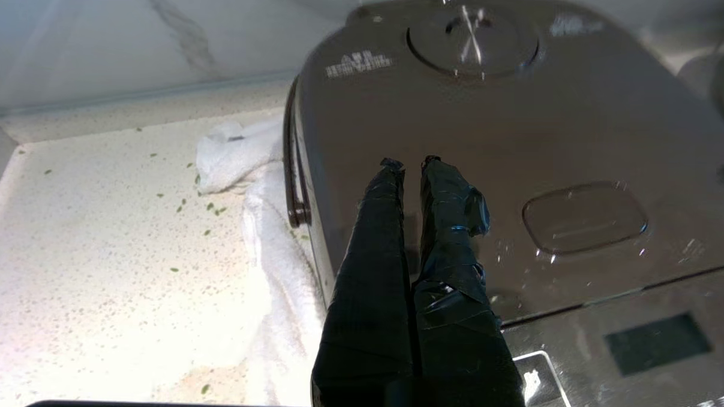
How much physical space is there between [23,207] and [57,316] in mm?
172

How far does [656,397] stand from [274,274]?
321 millimetres

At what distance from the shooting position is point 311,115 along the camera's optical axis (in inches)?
10.09

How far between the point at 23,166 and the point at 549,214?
2.025 ft

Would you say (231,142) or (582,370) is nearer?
(582,370)

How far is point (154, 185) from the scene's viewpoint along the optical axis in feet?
1.60

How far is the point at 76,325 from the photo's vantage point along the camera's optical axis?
1.237 feet

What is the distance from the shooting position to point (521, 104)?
0.24 m

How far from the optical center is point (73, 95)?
51.3cm

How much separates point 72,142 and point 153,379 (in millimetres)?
366

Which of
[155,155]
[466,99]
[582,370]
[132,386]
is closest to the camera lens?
[582,370]

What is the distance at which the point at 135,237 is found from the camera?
442mm

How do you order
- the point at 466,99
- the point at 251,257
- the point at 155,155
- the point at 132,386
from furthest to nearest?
1. the point at 155,155
2. the point at 251,257
3. the point at 132,386
4. the point at 466,99

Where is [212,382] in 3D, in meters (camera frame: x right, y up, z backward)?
(-0.133, -0.160, -0.346)

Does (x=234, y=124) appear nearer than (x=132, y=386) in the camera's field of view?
No

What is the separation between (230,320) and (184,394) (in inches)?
2.88

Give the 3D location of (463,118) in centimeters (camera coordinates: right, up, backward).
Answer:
(6.1, 5.1, -24.0)

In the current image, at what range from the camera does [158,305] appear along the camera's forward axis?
39.1cm

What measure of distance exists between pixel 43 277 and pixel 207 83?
0.30 m

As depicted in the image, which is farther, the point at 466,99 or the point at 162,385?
the point at 162,385

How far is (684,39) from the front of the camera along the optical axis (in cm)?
60.9

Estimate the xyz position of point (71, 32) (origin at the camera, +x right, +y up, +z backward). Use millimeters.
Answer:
(-333, 196, -454)

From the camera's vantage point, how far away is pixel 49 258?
16.69 inches
